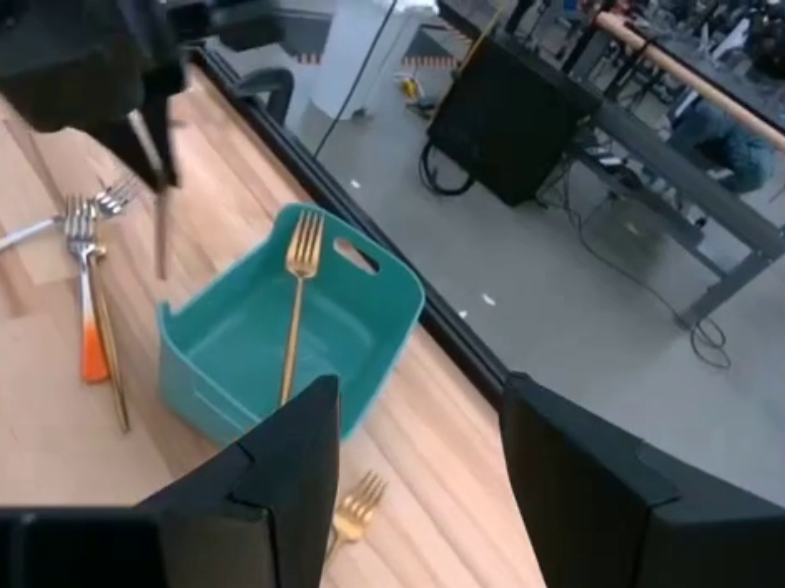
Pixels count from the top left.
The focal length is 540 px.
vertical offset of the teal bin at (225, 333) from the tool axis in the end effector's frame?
4.8in down
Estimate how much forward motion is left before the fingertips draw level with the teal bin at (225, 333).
12.1in
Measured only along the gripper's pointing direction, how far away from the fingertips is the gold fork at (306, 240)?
14.1in
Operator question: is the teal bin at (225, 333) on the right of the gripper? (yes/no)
No
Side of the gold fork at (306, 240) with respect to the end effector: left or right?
Left
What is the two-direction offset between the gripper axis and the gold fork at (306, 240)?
2.8in to the left, 2.3in down
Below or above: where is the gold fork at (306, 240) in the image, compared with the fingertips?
Above
